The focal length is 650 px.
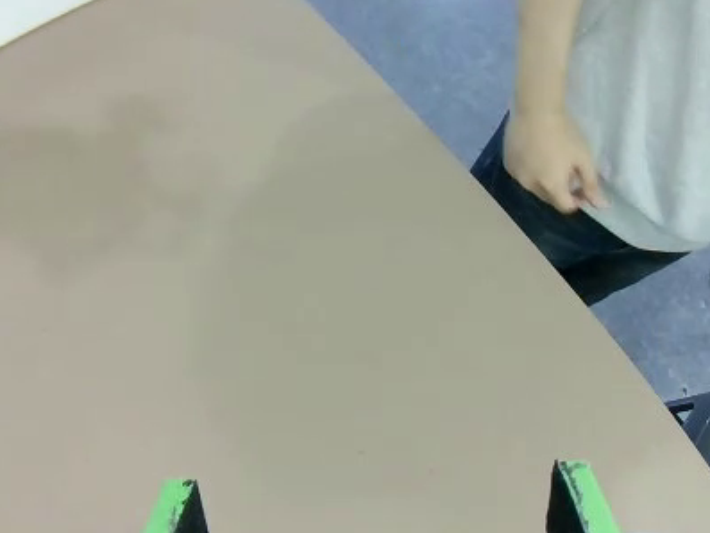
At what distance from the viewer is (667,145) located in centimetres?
59.5

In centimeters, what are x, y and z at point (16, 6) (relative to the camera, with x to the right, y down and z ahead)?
(-34.1, -26.9, 56.1)

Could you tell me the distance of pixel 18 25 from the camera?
58.8 centimetres

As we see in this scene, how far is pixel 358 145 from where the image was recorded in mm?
615

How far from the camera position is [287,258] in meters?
0.553

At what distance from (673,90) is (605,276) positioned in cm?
38.5

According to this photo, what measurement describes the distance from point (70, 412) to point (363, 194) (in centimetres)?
32.0

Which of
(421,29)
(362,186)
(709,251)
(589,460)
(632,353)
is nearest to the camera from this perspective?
(589,460)

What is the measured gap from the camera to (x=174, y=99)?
60.2 centimetres

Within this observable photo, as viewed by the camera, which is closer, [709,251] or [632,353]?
[632,353]

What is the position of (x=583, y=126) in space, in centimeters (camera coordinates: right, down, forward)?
(25.1, -15.3, 66.7)

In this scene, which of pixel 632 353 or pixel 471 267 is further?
pixel 632 353

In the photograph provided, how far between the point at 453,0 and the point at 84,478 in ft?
6.920

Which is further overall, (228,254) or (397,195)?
(397,195)

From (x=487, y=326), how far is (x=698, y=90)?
11.70 inches

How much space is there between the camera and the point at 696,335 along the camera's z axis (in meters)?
1.655

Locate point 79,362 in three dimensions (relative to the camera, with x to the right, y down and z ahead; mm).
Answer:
(-220, 76, 483)

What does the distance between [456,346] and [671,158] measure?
299 mm

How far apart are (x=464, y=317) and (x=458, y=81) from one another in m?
1.580

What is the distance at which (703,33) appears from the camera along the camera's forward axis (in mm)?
489

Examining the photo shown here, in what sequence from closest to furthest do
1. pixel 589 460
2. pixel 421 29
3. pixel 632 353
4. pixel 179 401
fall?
pixel 179 401, pixel 589 460, pixel 632 353, pixel 421 29

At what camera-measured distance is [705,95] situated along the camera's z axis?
525 mm

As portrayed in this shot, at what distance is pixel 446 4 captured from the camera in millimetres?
2137
